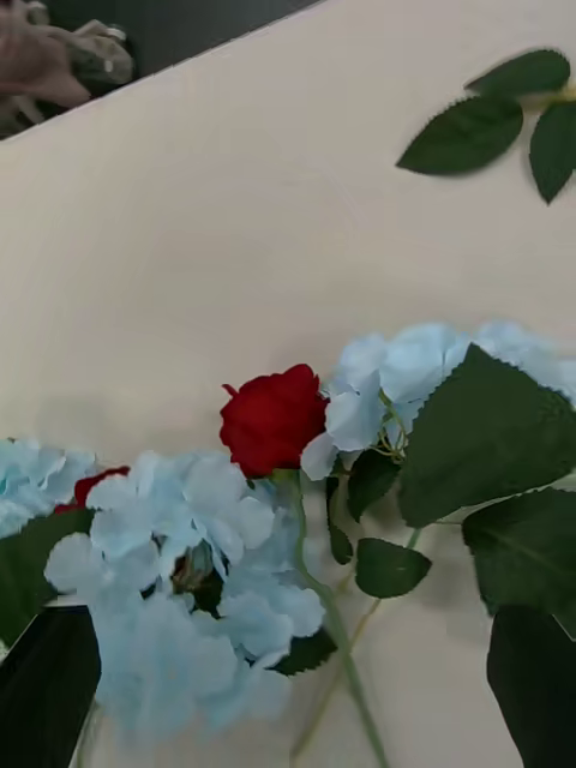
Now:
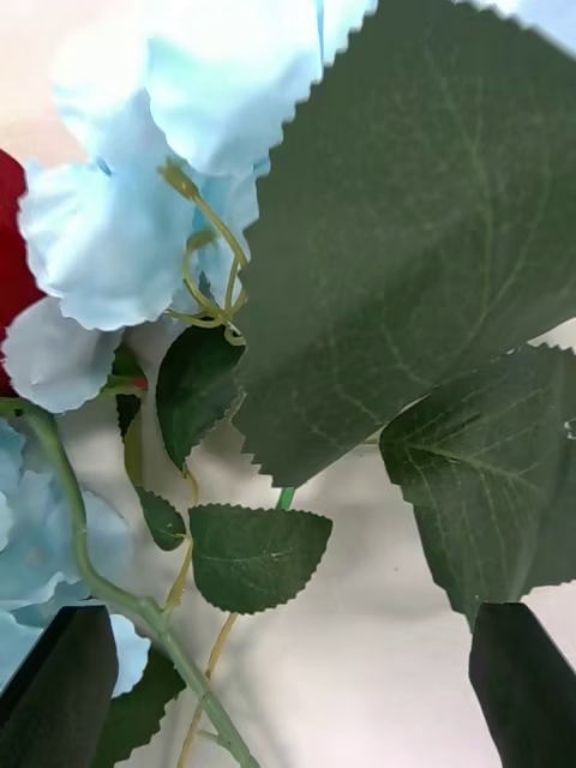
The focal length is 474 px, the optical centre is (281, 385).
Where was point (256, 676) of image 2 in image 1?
[378, 657]
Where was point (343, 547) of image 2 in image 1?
[441, 586]
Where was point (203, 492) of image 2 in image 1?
[367, 533]
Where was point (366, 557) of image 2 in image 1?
[454, 595]
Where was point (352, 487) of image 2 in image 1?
[450, 550]
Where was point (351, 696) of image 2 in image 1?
[435, 686]
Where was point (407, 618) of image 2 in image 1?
[476, 641]
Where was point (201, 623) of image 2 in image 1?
[350, 615]
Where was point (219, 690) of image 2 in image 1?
[354, 661]
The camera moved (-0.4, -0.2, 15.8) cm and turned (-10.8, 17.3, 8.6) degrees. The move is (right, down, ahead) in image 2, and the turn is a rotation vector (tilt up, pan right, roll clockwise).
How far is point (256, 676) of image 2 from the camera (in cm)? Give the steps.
Match in image 1: (378, 657)
Lens distortion: small
With the camera's turn undone = (378, 657) rotated by (10.8, -17.3, -8.6) degrees = (261, 538)
Disparity in y = 538 - 676 = -138 px
Pixels from centre = 538 - 385 = 153 px
Depth = (focal length * move down - pixels from centre * move ahead) / disparity = (474 * (-0.2) - 153 * 15.8) / (-138) = (-94.8 - 2417.4) / (-138) = -2512.2 / (-138) = 18.2 cm
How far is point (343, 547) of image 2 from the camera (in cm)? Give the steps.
Match in image 1: (441, 586)
Lens distortion: small
With the camera's turn undone = (441, 586) rotated by (10.8, -17.3, -8.6) degrees = (307, 466)
Disparity in y = 466 - 547 = -81 px
Pixels from centre = 466 - 385 = 81 px
Depth = (focal length * move down - pixels from centre * move ahead) / disparity = (474 * (-0.2) - 81 * 15.8) / (-81) = (-94.8 - 1279.8) / (-81) = -1374.6 / (-81) = 17.0 cm
